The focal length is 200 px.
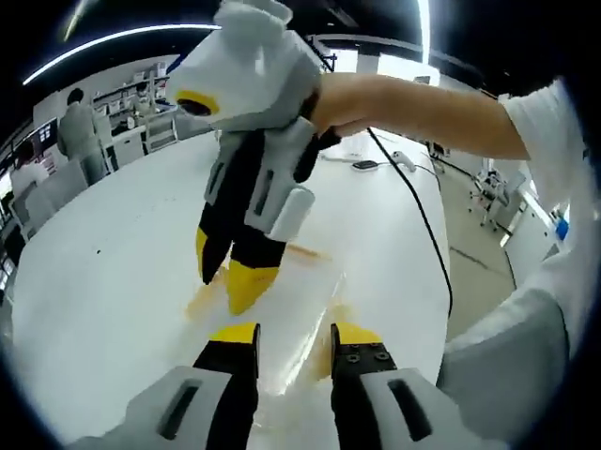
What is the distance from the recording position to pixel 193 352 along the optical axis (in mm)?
172

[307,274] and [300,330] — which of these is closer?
[300,330]

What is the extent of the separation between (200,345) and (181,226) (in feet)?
0.781

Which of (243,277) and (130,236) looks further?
(130,236)

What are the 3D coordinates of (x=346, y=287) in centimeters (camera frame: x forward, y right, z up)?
(25.7, 6.5, -7.6)

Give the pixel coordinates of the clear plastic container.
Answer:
[283,309]

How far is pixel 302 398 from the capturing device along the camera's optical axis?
0.145 m

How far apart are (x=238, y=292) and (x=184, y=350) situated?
0.142m

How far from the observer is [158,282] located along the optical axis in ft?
0.773

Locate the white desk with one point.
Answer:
[113, 280]

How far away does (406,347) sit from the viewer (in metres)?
0.184

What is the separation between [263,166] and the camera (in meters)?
0.113

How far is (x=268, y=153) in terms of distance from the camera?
111 mm

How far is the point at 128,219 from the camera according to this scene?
1.129ft

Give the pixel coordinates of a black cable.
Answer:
(419,210)

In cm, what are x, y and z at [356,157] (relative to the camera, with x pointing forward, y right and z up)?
(68.0, 21.6, 27.3)

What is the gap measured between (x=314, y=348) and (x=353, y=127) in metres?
0.218

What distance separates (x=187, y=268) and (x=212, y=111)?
247 millimetres

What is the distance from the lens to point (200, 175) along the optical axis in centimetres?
51.3
